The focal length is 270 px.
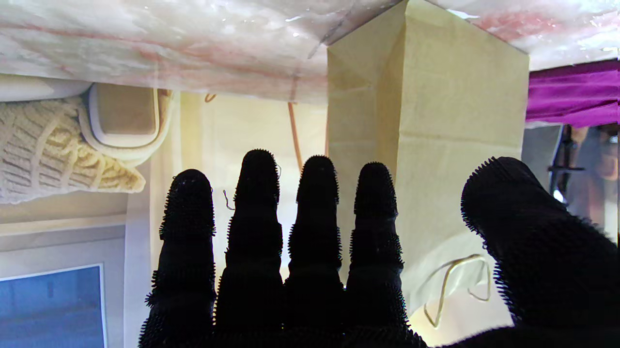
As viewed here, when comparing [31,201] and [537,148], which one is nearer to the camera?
[31,201]

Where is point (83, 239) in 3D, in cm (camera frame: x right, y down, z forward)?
(-34.0, 9.6, 40.1)

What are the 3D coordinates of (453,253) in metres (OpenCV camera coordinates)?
(0.145, 0.076, 0.260)

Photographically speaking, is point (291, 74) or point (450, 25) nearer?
point (450, 25)

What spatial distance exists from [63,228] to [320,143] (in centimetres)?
49.7

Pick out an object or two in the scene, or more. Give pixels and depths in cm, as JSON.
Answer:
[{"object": "bag", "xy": [436, 121], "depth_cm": 22.6}]

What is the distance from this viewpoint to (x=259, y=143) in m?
0.579

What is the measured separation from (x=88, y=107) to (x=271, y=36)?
1.242ft

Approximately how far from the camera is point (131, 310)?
40.9 centimetres

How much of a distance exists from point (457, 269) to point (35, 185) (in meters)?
0.583

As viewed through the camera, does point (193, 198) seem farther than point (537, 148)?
No

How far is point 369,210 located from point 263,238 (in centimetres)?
4.4

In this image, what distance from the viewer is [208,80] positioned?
1.345 feet

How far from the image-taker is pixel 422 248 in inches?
9.28

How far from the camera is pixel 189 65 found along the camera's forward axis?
35.1 cm

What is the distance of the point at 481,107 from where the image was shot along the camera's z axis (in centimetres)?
25.7

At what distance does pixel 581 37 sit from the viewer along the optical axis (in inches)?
10.25

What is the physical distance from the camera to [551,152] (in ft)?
2.889
